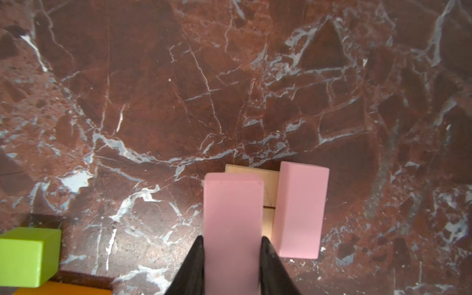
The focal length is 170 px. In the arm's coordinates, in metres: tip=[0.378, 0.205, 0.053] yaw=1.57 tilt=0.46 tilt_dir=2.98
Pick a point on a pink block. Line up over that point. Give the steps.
Pink block: pixel (233, 217)
Spot straight below the gripper: (228, 243)
Gap right in the image ≈ 0.002 m
Gap up in the image ≈ 0.019 m
Image right, in the arm's axes = (cos(yaw), sin(yaw)) = (cos(1.57), sin(1.57)) = (0.001, 1.000)
Image up, in the arm's axes = (-sin(yaw), cos(yaw)) = (-1.000, 0.001)
Move = gap right × image right + gap up × image up = 0.002 × (0.001, 1.000) + 0.019 × (-1.000, 0.001) = (-0.019, 0.002) m
Goal = tip + move = (0.378, 0.205) + (-0.019, 0.002) = (0.359, 0.207) m
Length of the move = √((-0.019)² + 0.002²) = 0.019 m
Already lined up (within 0.02 m)? 0.019 < 0.02, so yes
